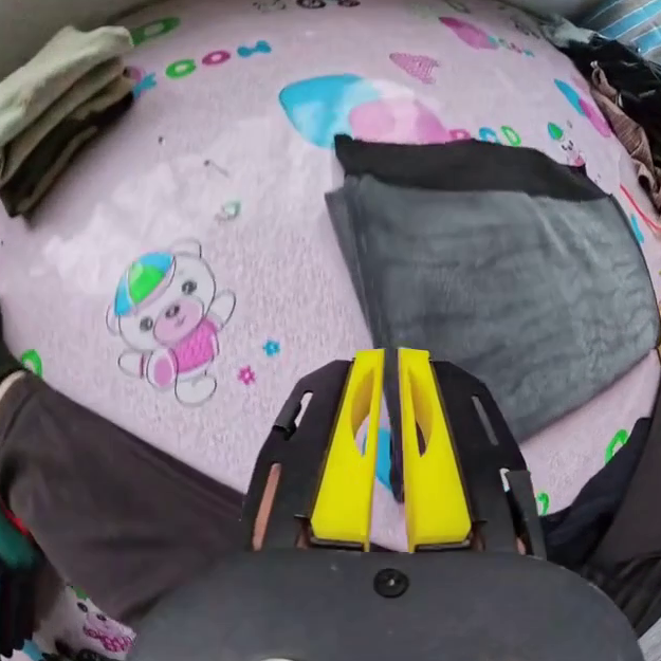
farther item, the surface at (254, 146) vs the surface at (546, 186) ... the surface at (546, 186)
3D distance between the surface at (595, 438) and the surface at (385, 139) ... 48.4 cm
point-to-point distance the surface at (638, 454)–the surface at (242, 387) ... 55.2 cm
